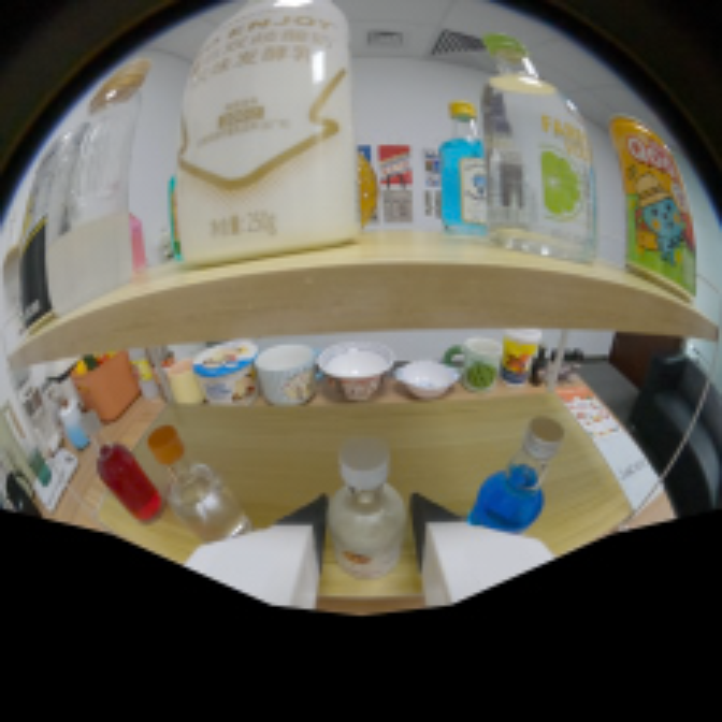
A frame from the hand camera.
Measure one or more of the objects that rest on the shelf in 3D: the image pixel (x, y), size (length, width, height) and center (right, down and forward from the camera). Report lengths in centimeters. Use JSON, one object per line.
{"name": "clear bottle with orange cap", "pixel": [198, 494], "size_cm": [3.8, 2.3, 9.7], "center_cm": [-8.7, 8.2, 12.5]}

